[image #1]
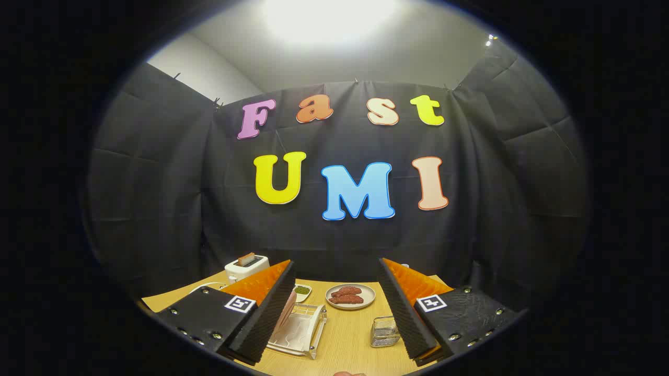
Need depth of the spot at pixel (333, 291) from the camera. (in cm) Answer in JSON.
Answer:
{"result_cm": 59.4}
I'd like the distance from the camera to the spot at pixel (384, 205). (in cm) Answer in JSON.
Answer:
{"result_cm": 80.1}
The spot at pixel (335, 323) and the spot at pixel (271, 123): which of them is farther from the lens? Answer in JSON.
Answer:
{"result": "spot at pixel (271, 123)"}
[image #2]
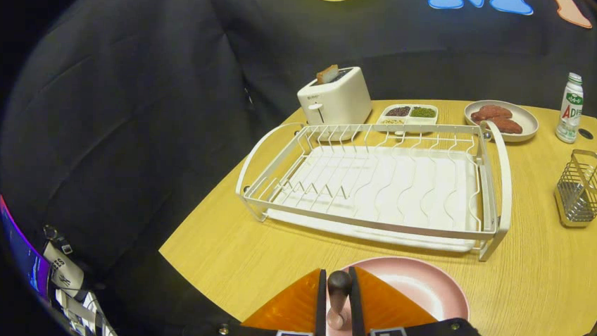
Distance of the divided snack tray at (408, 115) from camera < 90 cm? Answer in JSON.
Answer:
{"result": true}
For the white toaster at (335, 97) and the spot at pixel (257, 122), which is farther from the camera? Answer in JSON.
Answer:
{"result": "spot at pixel (257, 122)"}
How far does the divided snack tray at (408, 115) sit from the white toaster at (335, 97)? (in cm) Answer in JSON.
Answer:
{"result_cm": 21.6}
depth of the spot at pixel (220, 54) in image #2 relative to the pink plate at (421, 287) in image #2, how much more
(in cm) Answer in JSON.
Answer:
{"result_cm": 67.2}
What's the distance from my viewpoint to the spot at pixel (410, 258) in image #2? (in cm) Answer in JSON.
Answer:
{"result_cm": 22.5}
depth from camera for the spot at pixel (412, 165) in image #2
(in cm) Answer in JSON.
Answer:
{"result_cm": 38.3}
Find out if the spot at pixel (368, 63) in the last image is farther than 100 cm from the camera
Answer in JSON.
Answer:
{"result": false}
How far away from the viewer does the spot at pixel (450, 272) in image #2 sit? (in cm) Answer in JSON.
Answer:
{"result_cm": 20.6}
